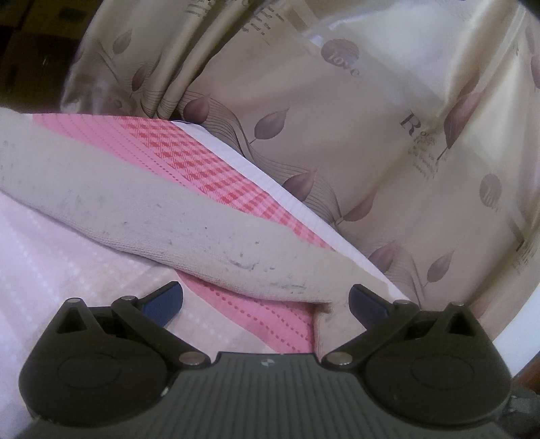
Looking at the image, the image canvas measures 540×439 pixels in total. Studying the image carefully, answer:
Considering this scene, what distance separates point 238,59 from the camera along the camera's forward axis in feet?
1.501

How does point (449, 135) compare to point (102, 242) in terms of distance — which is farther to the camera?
point (449, 135)

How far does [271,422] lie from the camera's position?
0.037 meters

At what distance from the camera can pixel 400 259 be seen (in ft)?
1.770

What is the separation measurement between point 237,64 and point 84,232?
489mm

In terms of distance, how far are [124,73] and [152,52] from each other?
0.144 meters

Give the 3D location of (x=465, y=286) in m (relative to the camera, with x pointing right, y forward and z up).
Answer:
(0.532, 0.504, -0.171)

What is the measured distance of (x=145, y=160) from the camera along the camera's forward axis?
26.2 cm

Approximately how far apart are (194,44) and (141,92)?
0.226 meters

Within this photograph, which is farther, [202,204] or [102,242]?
[202,204]

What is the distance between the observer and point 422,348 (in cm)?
5.5

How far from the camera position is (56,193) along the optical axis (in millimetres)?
126

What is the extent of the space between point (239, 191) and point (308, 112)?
0.271 m

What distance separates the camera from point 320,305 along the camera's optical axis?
0.239m

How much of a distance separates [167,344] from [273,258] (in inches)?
7.91

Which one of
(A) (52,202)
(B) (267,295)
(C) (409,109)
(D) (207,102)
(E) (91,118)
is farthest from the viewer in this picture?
(D) (207,102)

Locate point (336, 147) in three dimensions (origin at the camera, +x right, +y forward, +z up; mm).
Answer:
(148, 511, 163)

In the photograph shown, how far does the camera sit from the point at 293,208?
471 mm

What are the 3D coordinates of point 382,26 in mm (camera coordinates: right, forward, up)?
(257, 388, 441)

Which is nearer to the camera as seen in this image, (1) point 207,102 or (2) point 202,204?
(2) point 202,204

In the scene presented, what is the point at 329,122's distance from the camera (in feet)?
1.638

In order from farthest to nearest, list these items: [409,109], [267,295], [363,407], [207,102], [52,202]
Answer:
[207,102], [409,109], [267,295], [52,202], [363,407]

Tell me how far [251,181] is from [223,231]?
0.220m
